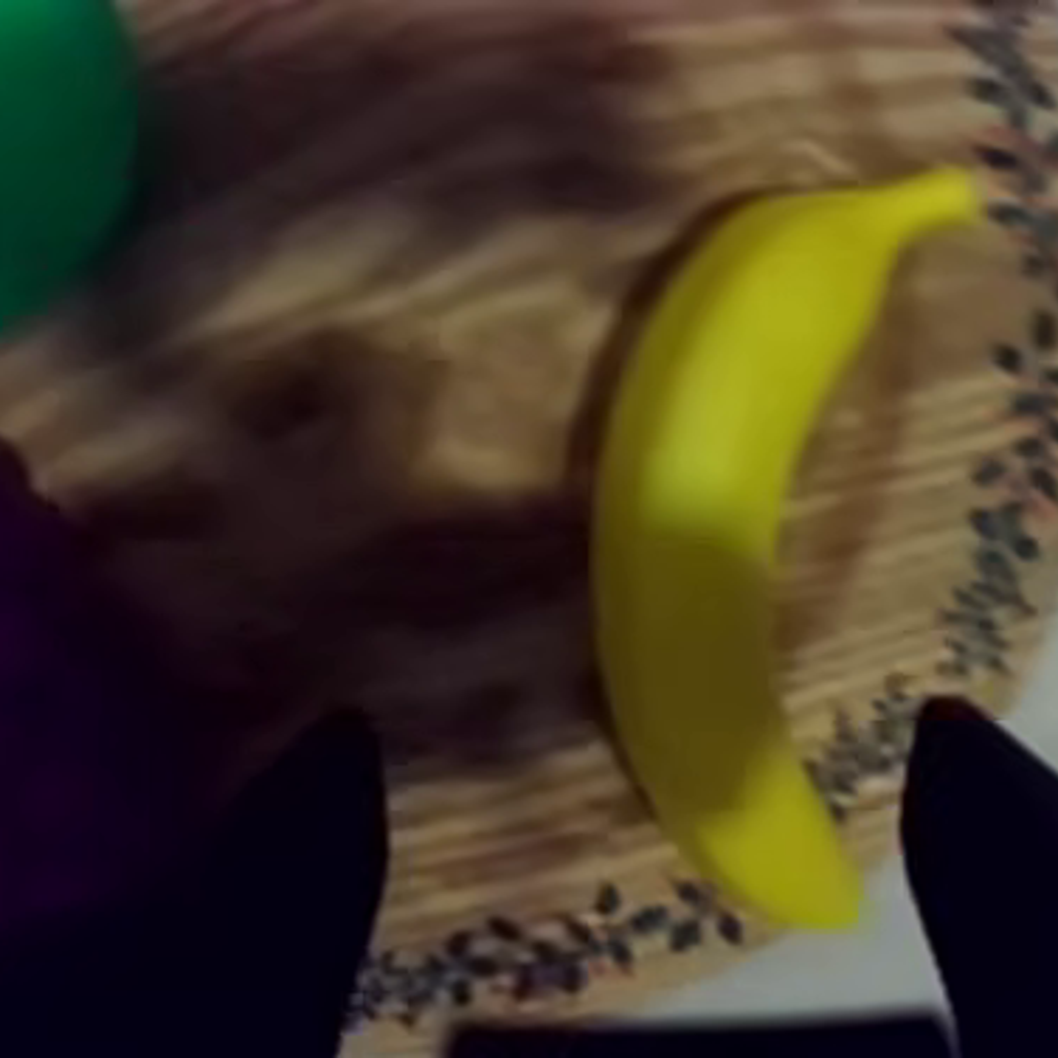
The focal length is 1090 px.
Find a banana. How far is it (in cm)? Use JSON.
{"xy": [761, 322], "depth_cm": 18.1}
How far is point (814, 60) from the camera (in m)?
0.200
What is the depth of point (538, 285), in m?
0.201
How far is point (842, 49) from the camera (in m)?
0.201
